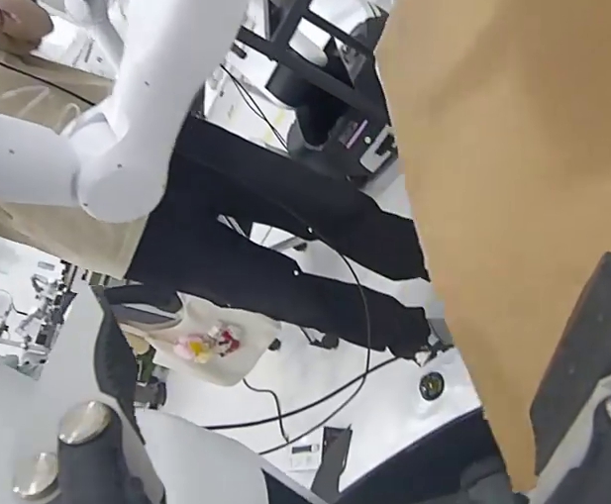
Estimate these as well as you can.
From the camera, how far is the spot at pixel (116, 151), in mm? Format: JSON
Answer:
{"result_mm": 565}
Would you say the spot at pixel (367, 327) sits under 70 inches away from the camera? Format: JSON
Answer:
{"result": true}
